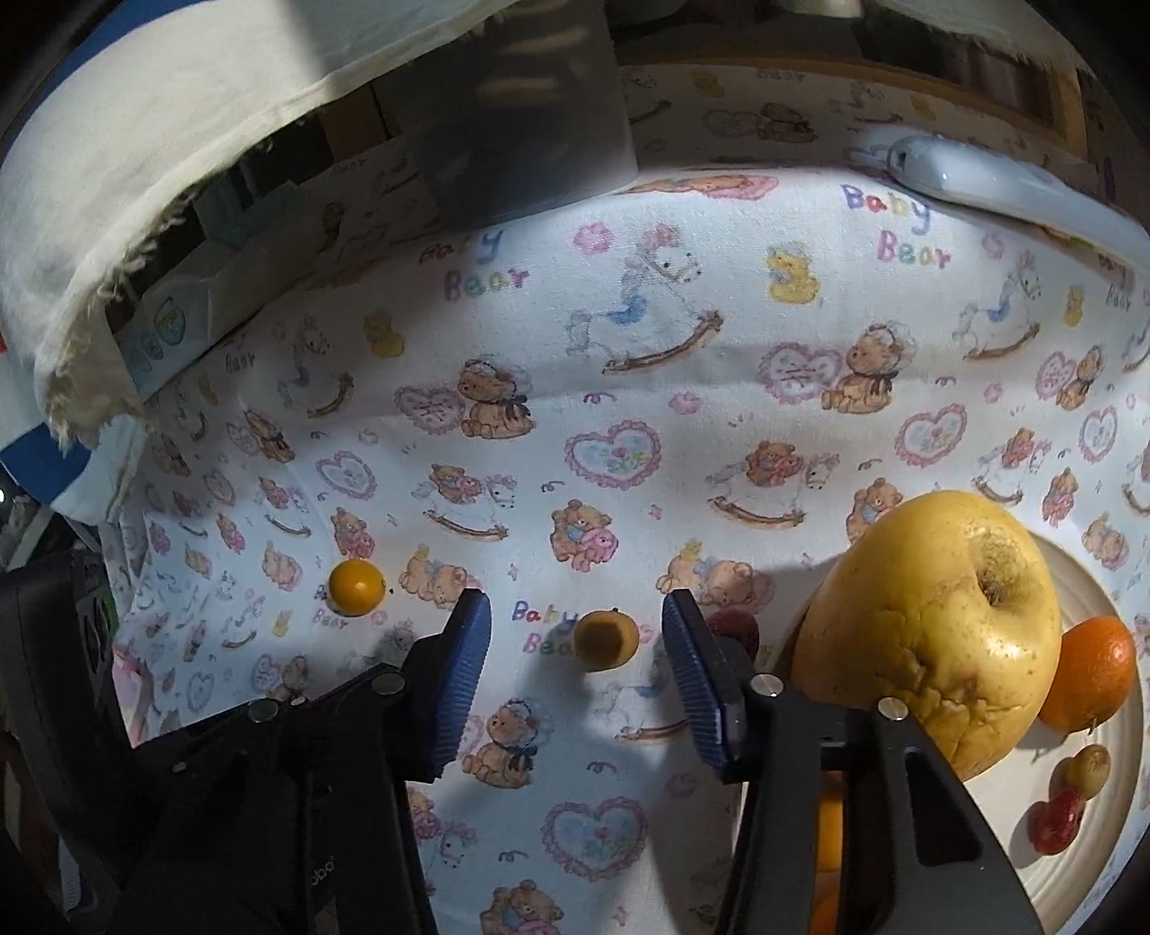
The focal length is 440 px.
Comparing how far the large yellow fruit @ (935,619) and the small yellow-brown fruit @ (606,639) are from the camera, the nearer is the large yellow fruit.
